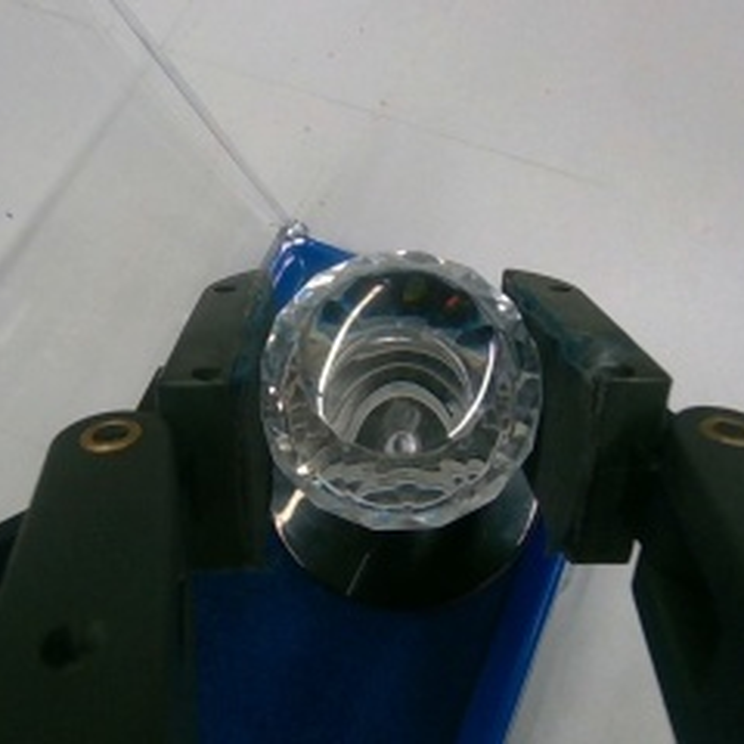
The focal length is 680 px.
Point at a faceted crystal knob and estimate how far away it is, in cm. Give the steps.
Location: (401, 364)
Endpoints: (392, 257), (411, 529)
Size in the image = √((411 − 392)² + (529 − 257)²) = 273 px
Actual size ≈ 3.8 cm
Depth = focal length × actual size / size in the image = 680 × 3.8 / 273 = 9.5 cm
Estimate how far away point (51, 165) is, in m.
0.189
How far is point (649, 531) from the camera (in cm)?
8.2
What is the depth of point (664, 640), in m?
0.074
